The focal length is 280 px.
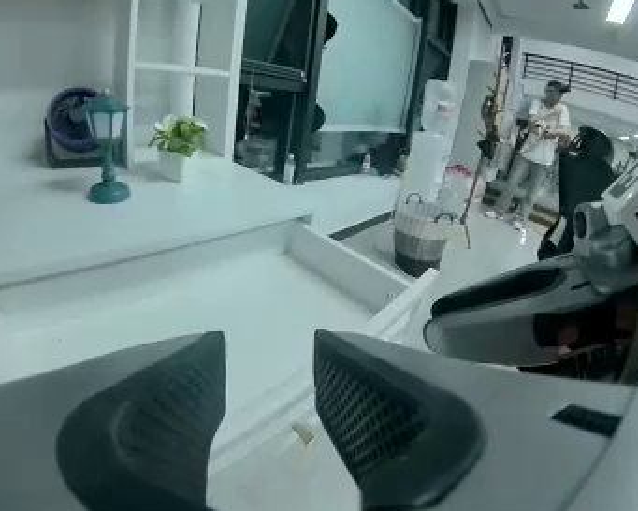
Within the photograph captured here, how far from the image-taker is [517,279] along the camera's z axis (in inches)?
7.49

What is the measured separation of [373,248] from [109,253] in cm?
196.2

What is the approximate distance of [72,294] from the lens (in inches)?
12.27

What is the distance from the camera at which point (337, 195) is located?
80.61 inches

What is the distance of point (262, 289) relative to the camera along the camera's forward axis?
0.516m

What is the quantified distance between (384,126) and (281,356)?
8.837ft

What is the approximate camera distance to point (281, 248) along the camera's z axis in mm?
616

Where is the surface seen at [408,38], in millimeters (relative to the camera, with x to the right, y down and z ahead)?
(997, -2102, 2310)

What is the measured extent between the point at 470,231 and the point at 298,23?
2524mm

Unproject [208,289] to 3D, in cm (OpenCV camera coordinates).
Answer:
(-18.9, 6.4, 47.6)

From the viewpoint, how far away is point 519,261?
96.59 inches

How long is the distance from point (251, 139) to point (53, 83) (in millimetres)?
1273

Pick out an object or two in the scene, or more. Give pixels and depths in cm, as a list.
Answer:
- open drawer (223, 298): 46.9 cm

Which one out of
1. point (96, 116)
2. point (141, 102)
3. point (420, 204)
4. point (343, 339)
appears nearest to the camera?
point (343, 339)

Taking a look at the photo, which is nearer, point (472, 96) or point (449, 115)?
point (449, 115)

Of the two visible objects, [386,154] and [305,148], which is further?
[386,154]

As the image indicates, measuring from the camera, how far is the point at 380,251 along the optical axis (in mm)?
2127

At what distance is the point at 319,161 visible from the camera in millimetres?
2209
